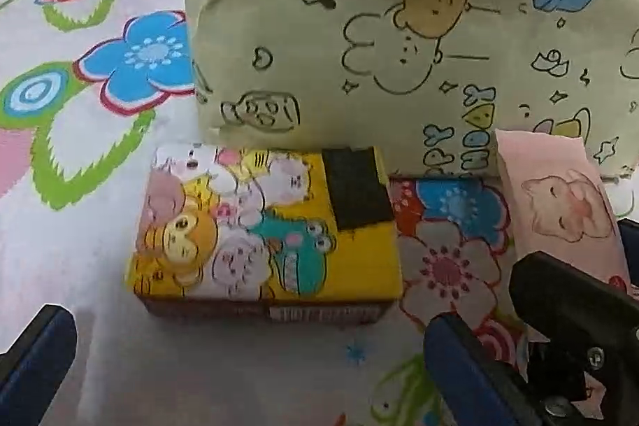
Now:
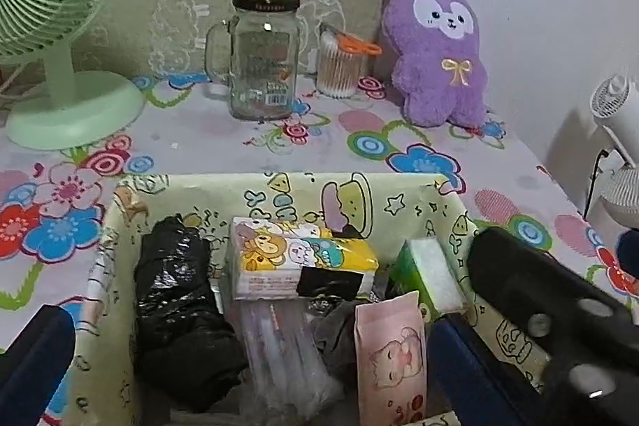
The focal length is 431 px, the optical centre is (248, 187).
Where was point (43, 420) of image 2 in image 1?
[112, 111]
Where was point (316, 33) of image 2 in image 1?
out of view
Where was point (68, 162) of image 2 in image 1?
out of view
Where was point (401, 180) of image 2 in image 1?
out of view
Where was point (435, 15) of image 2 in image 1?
out of view
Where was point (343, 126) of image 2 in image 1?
out of view
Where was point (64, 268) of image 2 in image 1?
out of view
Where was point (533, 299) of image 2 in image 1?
on the gripper
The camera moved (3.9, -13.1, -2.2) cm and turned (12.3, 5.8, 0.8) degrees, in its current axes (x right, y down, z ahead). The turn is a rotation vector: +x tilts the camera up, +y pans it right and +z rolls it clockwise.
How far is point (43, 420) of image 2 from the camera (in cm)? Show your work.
Same point in image 1: (112, 111)
Lens distortion: too large to triangulate
Depth by eye ≈ 20.7 cm
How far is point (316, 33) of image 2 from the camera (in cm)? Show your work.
Same point in image 1: out of view, so can't triangulate
Depth by eye ≈ 56.6 cm
